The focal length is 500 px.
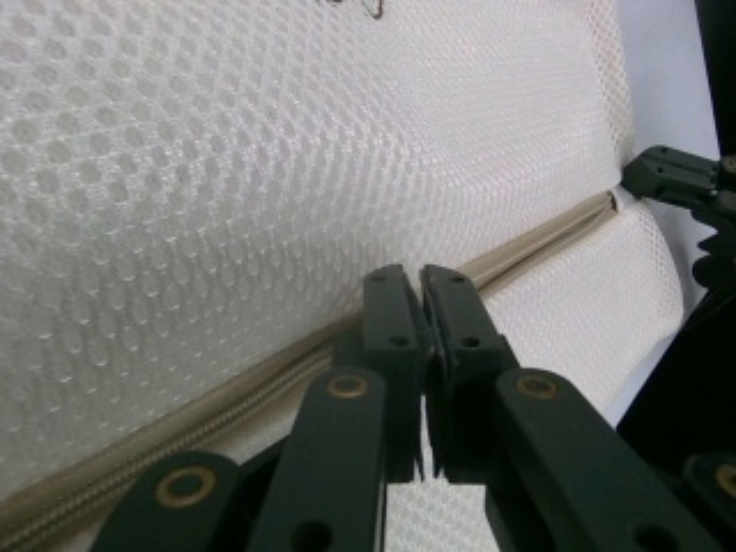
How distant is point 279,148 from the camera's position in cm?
11.3

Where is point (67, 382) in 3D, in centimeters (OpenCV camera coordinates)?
(-5.3, 1.9, 8.7)

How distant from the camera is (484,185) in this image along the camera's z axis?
0.170 m

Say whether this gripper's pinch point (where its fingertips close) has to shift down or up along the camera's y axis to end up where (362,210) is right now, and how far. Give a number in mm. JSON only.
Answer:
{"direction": "up", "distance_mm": 25}

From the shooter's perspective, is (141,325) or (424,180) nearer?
(141,325)

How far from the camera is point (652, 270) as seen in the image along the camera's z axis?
0.824 feet

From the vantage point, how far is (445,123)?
16.0cm

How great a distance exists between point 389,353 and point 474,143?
4.48 inches

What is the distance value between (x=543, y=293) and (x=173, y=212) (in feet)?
0.456

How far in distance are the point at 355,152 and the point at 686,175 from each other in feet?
0.663

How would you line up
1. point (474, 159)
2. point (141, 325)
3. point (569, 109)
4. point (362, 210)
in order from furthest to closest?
point (569, 109), point (474, 159), point (362, 210), point (141, 325)

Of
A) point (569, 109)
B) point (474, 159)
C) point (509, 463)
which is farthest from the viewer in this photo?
point (569, 109)

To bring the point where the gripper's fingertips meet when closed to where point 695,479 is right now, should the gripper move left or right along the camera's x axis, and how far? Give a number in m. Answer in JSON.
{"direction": "right", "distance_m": 0.028}

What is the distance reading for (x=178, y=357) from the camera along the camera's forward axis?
0.091 m

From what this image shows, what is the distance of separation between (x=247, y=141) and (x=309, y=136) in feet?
0.054

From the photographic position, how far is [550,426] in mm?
62

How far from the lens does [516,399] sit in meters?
0.067

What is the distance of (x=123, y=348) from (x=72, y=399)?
0.012 metres

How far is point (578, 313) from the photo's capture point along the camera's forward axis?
0.666 feet

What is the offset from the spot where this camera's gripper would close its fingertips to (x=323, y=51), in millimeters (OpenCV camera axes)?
(-20, -63, 10)

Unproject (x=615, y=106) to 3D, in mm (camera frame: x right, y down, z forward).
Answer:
(124, -85, 250)

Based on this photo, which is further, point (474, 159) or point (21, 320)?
point (474, 159)

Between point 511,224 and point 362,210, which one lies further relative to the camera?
point 511,224

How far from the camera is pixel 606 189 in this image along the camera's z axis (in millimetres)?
245

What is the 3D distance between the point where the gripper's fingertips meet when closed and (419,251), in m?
0.033

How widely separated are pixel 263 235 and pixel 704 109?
0.436 meters

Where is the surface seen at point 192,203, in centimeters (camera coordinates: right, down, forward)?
(-3.5, -1.4, 10.0)
